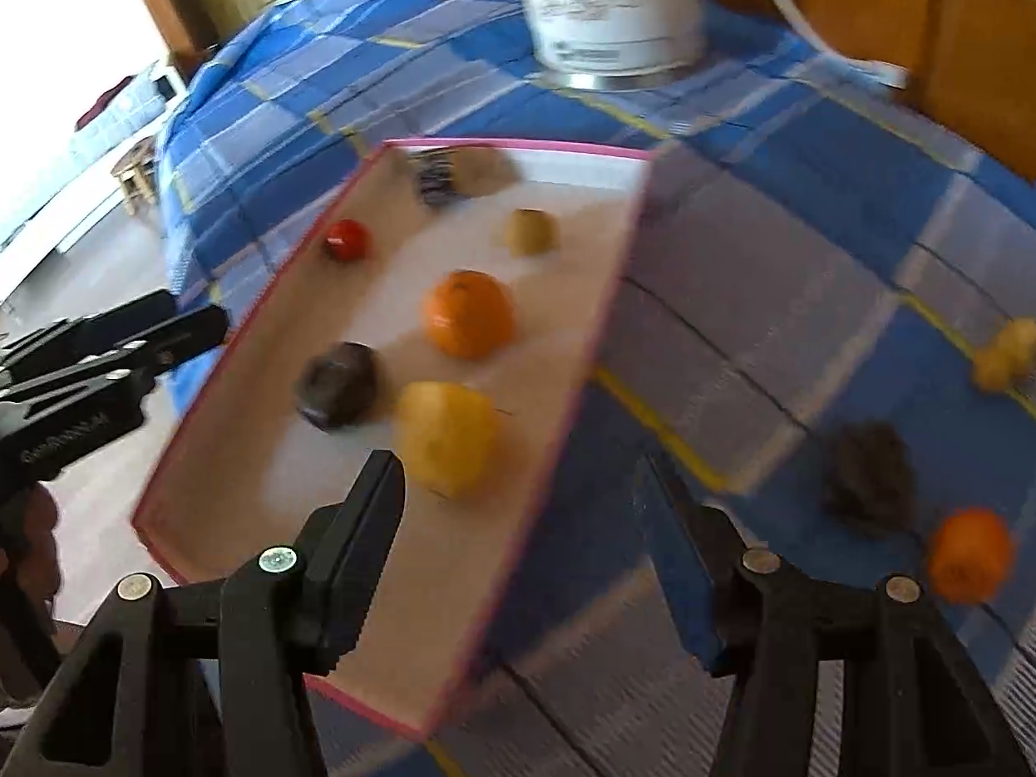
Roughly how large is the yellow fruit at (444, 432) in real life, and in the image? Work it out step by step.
True span ≈ 4.4 cm
Edges: (437, 492), (451, 383)
Span in pixels = sqrt((451 - 437)^2 + (492 - 383)^2) = 110 px
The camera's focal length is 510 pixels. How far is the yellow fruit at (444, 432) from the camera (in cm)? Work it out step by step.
Depth = focal length * true span / span in pixels = 510 * 4.4 / 110 = 20.4 cm
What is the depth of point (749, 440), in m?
0.199
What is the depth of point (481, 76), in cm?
43.4
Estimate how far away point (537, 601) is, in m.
0.175
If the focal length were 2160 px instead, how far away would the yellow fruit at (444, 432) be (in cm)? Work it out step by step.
Depth = focal length * true span / span in pixels = 2160 * 4.4 / 110 = 86.4 cm
